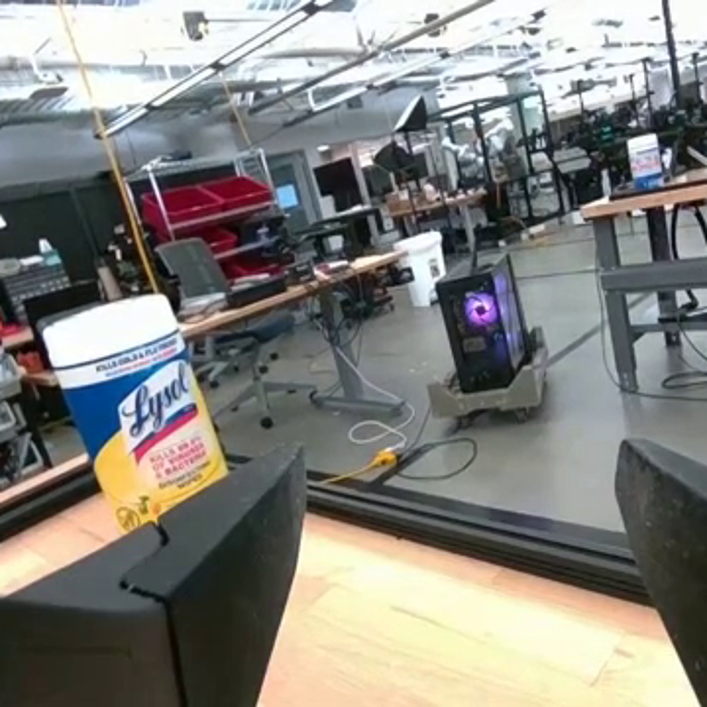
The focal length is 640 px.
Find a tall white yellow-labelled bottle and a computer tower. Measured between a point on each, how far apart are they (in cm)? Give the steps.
Tall white yellow-labelled bottle: at (116, 350), depth ≈ 50.4 cm
Computer tower: at (480, 301), depth ≈ 250.7 cm
Difference across the image ≈ 58.2 cm
Depth difference = 250.7 - 50.4 = 200.3 cm
Total distance = √(difference across the image² + depth difference²) = √(58.2² + 200.3²) = 208.6 cm
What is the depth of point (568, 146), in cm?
461.3
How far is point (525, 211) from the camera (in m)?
4.863
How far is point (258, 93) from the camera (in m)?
4.746
